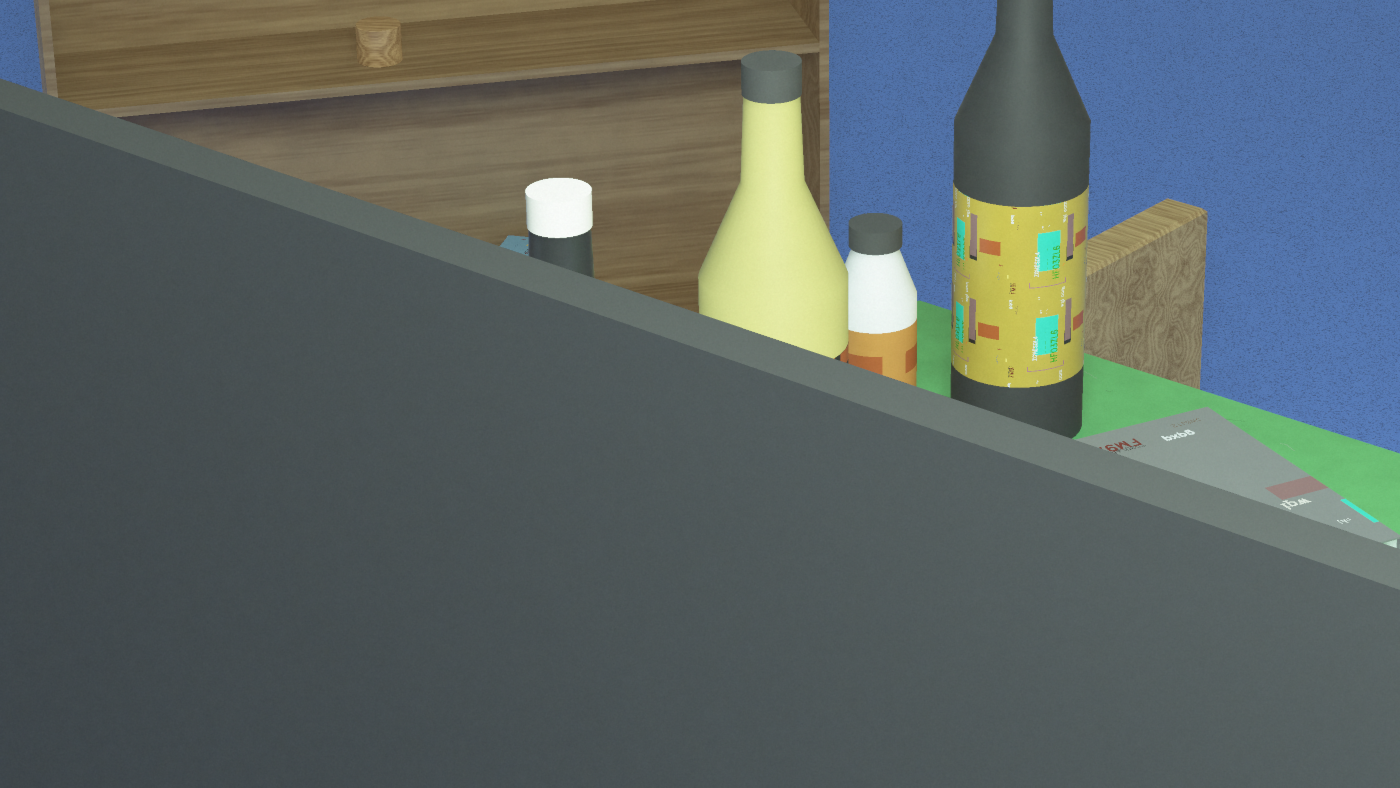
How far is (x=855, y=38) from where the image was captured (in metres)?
4.537

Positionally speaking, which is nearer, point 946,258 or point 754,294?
point 754,294

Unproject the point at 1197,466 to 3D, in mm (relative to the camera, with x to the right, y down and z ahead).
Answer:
(275, 40, 2057)

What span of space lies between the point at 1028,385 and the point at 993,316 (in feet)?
0.151

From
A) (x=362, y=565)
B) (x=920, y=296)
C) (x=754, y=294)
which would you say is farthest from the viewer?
(x=920, y=296)

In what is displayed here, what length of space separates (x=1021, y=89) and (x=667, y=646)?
2.974 ft

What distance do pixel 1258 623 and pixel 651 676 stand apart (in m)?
0.245

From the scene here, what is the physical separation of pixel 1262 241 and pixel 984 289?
75.49 inches

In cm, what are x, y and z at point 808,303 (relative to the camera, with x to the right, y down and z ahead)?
(5.4, -4.5, 185.2)

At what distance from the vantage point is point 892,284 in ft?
6.760

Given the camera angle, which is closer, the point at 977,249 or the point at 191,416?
the point at 191,416

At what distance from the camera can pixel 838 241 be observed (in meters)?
3.965

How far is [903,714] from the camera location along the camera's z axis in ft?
3.687

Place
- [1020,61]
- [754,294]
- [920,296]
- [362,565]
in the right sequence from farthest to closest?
[920,296]
[1020,61]
[754,294]
[362,565]

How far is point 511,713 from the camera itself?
4.097ft

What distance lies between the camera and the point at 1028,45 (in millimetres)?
2036

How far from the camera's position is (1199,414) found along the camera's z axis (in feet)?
6.946

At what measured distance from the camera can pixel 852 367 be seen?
111.5 centimetres

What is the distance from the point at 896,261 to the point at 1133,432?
0.555 ft

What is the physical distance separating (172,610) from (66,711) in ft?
0.315

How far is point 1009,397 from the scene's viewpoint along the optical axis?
210.3 cm

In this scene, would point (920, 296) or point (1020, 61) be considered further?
point (920, 296)

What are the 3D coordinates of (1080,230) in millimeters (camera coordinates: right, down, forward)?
(212, -91, 2078)
